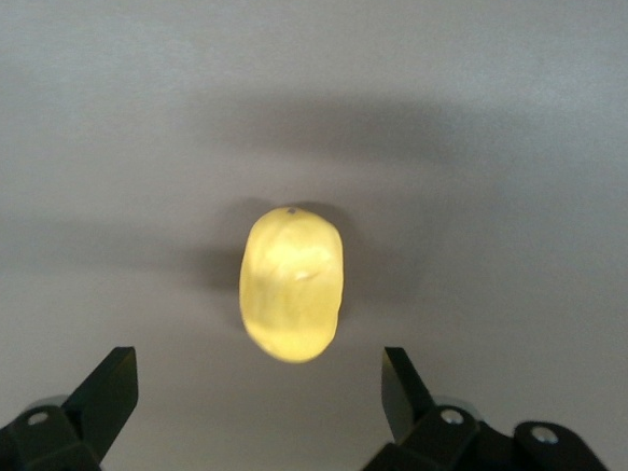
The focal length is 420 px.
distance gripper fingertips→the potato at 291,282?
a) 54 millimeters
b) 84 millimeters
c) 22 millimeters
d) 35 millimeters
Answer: a
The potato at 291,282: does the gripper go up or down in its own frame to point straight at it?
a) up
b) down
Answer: a
